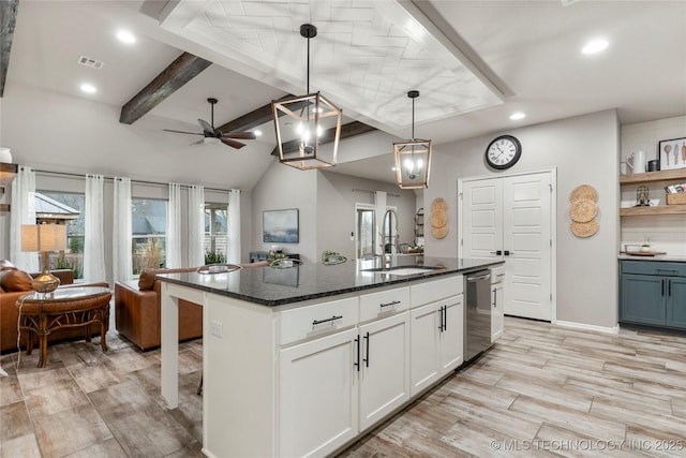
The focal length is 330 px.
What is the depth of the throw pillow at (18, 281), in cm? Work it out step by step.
Edges: (0, 280), (32, 280)
Actual size ≈ 33.8 cm
Size in pixels = 32 − 0 = 32 px
Distance = focal length × actual size ÷ size in pixels = 330 × 33.8 ÷ 32 = 348.6 cm
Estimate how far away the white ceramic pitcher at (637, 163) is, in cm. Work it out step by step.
Edges: (638, 150), (638, 173)
Actual size ≈ 29.9 cm
Size in pixels = 173 − 150 = 23 px
Distance = focal length × actual size ÷ size in pixels = 330 × 29.9 ÷ 23 = 429.0 cm
